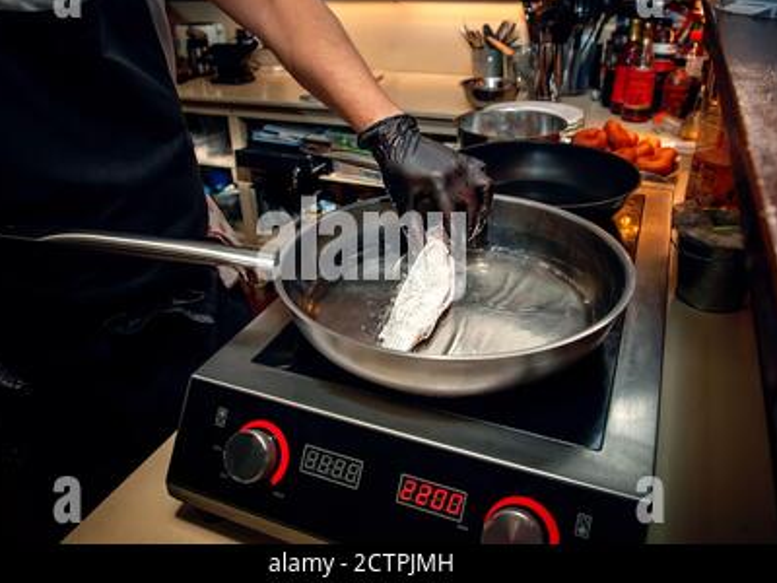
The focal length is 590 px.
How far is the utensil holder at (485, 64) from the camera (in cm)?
213.3
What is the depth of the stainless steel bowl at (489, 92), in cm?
199.9
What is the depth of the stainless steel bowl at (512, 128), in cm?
150.7
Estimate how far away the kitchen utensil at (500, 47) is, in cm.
210.4
